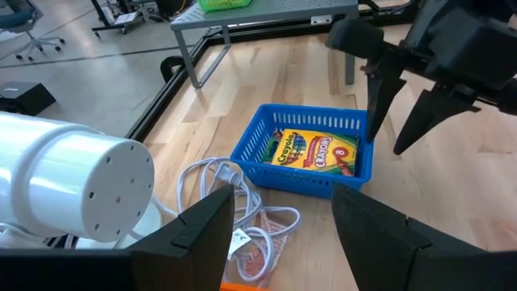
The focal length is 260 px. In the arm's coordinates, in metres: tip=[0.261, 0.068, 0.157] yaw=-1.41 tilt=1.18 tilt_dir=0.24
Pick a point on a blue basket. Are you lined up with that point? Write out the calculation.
Blue basket: at (277, 116)
Where the gripper would land, going straight down: below the image
Offset right in the image ≈ -0.013 m
Offset up in the image ≈ 0.232 m
Image right, in the arm's axes = (cos(yaw), sin(yaw)) = (cos(-1.41), sin(-1.41)) = (0.160, -0.987)
Image up, in the arm's axes = (-sin(yaw), cos(yaw)) = (0.987, 0.160)
Move = offset right × image right + offset up × image up = -0.013 × (0.160, -0.987) + 0.232 × (0.987, 0.160) = (0.227, 0.050) m
Goal = tip + move = (0.261, 0.068) + (0.227, 0.050) = (0.488, 0.118) m
Distance to move = √(0.227² + 0.050²) = 0.232 m
Lined up (within 0.02 m)? 0.232 ≥ 0.02, so no
